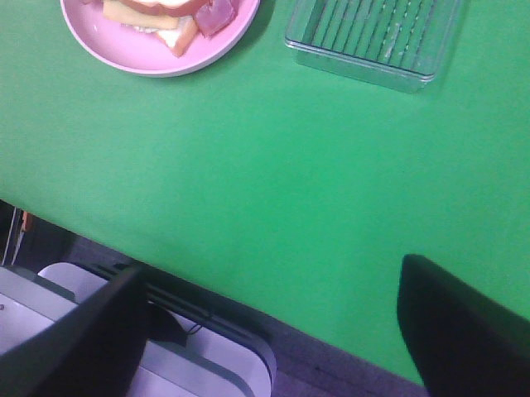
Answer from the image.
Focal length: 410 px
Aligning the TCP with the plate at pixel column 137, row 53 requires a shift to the left.
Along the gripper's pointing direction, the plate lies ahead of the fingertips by 34 cm.
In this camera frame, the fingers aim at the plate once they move up.
